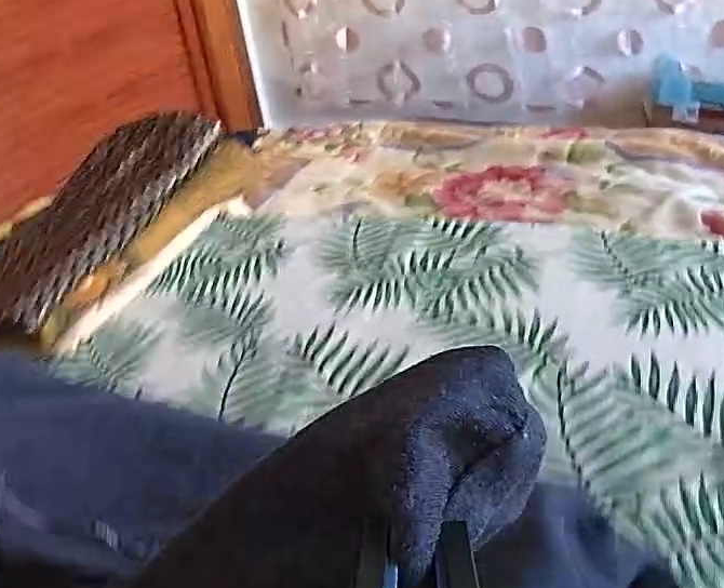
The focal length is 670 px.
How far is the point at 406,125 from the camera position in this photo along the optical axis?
1.528 meters

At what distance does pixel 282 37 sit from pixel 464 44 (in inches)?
26.51

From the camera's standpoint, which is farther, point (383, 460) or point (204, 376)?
point (204, 376)

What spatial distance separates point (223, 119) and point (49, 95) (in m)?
0.502

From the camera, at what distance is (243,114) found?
93.39 inches

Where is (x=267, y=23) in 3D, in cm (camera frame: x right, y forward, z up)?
(-35.5, 229.9, 99.6)

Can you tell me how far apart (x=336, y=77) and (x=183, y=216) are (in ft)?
6.178

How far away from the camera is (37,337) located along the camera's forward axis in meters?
0.453

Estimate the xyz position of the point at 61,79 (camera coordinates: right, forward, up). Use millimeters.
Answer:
(-543, 1079, 397)

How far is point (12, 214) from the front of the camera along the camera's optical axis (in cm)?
101.3

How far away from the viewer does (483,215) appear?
1.114 m

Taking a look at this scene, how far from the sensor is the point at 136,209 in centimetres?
53.2

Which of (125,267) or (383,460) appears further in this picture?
(125,267)

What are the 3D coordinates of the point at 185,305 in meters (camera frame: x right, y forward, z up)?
(-0.123, 0.457, -0.006)

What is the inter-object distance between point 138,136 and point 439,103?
5.689 feet

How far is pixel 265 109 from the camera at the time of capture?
2.492 metres

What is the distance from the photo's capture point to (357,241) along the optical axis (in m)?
0.480

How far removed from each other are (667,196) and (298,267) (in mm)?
843

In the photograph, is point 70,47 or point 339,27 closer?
point 70,47

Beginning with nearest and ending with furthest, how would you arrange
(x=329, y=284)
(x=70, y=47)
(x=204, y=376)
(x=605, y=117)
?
1. (x=204, y=376)
2. (x=329, y=284)
3. (x=70, y=47)
4. (x=605, y=117)

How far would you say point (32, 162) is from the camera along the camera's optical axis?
1045 millimetres

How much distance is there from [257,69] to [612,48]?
1.276 m

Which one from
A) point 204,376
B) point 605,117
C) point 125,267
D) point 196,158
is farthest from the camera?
point 605,117
